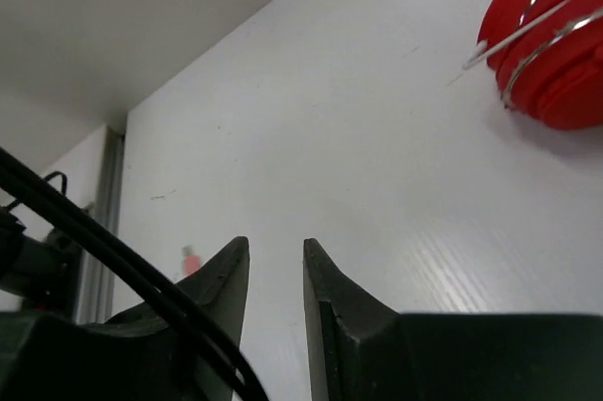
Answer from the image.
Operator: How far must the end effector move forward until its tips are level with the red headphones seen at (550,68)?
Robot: 10.2 centimeters
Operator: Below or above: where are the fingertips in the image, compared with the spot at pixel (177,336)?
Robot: above
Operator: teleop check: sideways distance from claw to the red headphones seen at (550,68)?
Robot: 14.1 centimeters right
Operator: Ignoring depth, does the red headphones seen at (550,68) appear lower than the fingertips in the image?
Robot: no
